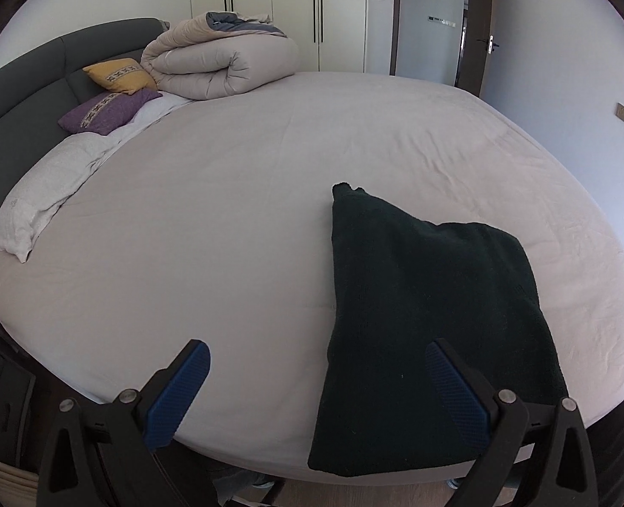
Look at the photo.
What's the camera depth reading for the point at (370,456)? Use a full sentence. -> Judging by eye, the point at (370,456) is 14.1 cm from the camera.
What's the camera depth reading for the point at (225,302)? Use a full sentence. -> Judging by eye, the point at (225,302) is 26.5 cm from the camera.
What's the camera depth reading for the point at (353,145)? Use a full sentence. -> Judging by eye, the point at (353,145) is 51.6 cm from the camera.
